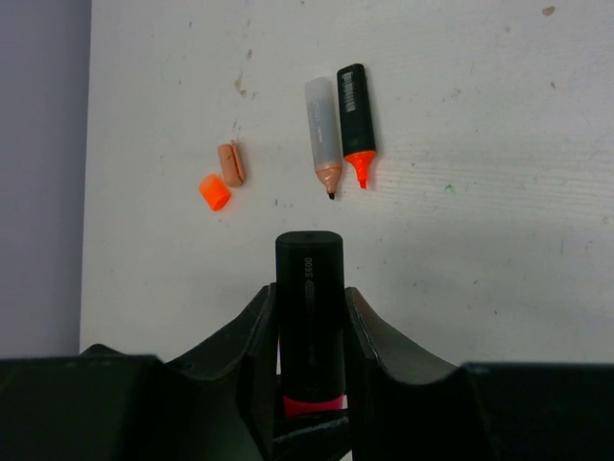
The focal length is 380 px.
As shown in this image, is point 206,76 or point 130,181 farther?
point 130,181

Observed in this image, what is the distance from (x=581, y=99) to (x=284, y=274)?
221mm

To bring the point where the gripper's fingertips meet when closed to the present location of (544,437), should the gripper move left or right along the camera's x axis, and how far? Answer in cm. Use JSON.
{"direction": "right", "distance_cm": 2.0}

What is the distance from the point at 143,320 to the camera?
0.474 meters

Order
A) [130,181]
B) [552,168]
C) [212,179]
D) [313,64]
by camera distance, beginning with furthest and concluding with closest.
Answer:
1. [130,181]
2. [212,179]
3. [313,64]
4. [552,168]

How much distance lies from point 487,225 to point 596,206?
0.204ft

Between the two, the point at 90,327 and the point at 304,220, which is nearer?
the point at 304,220

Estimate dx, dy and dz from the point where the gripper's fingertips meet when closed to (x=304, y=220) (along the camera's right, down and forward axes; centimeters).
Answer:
(-0.8, -3.2, 19.1)

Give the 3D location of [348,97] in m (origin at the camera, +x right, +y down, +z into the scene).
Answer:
(0.027, -0.110, 0.300)

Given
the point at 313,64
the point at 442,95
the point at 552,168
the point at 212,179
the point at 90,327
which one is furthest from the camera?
the point at 90,327

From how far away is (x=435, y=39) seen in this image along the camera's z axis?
27.5cm

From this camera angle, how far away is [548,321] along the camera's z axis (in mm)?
242

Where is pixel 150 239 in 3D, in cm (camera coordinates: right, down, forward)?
(-20.2, 0.4, 46.2)

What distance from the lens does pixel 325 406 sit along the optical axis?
15.3 centimetres

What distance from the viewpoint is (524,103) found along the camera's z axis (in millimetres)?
246

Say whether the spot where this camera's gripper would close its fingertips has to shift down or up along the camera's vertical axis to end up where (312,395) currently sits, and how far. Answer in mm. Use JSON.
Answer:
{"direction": "down", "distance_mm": 44}

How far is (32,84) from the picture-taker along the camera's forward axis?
516 millimetres

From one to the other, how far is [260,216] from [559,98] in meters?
0.255

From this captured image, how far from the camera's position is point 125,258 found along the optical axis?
0.491 metres

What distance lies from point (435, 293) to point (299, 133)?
181mm

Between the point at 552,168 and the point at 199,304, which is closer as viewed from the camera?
the point at 552,168

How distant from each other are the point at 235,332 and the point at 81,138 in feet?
2.000

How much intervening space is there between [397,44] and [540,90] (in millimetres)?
110

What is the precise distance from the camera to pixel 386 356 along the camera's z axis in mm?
82

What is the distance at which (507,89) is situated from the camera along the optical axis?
0.251 meters

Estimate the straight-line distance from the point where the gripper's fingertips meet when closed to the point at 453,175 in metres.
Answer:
0.170

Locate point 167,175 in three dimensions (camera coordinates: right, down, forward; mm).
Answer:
(-173, -72, 442)
